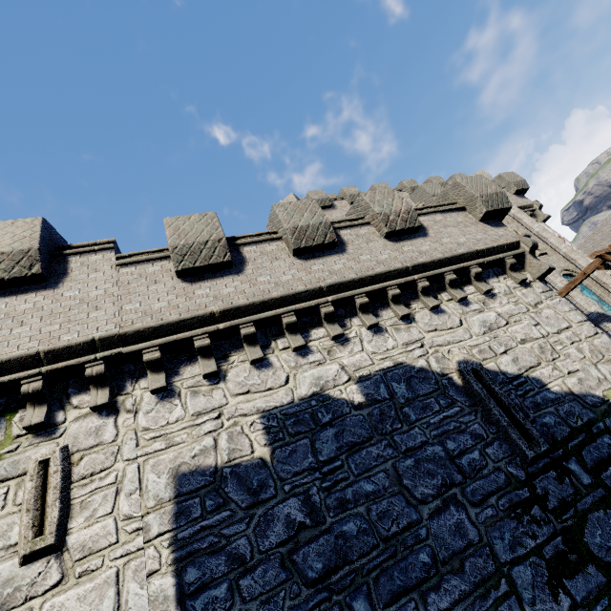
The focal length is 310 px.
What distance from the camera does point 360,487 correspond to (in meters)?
5.45

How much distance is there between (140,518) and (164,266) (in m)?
5.22

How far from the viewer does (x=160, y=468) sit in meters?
5.29

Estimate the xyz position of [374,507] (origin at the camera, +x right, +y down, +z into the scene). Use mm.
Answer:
(1197, 3493, 5285)

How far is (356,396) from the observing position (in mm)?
6535

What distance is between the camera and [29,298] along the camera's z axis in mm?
6523

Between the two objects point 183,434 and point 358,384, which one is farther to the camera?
point 358,384

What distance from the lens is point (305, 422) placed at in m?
6.07

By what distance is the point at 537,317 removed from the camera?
8.69 metres

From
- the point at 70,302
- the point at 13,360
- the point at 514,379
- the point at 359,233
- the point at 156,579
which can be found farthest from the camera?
the point at 359,233

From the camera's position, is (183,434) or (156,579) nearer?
(156,579)

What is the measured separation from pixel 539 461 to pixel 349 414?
12.7ft

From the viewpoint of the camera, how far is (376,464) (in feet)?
18.8

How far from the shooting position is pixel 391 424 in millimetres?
6246

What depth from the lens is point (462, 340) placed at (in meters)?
7.84

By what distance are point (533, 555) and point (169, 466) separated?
6.34 m

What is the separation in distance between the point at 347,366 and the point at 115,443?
472 cm

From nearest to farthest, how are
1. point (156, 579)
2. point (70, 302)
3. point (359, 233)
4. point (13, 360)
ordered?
point (156, 579) < point (13, 360) < point (70, 302) < point (359, 233)

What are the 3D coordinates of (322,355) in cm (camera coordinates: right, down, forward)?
(39, 116, 708)

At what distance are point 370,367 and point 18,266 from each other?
8.02 meters

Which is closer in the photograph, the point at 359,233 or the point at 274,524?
the point at 274,524

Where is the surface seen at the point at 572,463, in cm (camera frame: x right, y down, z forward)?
(538, 319, 616)

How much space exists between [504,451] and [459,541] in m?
2.05
